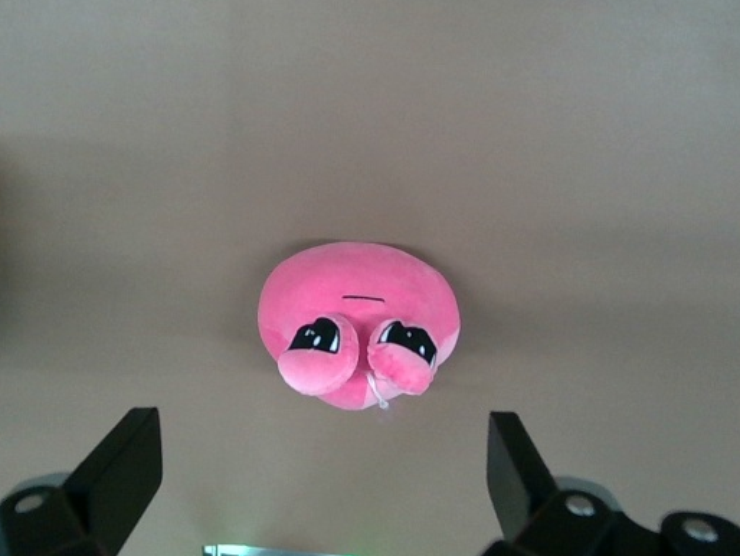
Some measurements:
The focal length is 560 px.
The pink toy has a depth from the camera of 44 cm.
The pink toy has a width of 18 cm.
